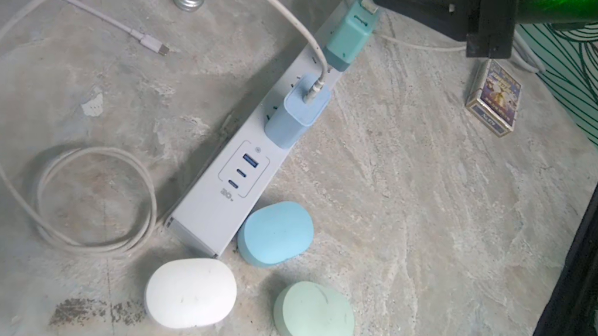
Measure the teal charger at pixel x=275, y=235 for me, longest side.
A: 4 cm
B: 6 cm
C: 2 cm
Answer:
B: 6 cm
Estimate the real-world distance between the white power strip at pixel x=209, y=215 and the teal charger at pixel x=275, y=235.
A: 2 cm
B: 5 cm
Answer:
B: 5 cm
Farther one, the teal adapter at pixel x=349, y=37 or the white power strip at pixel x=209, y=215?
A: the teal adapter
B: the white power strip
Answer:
A: the teal adapter
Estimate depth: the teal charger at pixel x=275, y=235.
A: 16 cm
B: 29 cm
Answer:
B: 29 cm
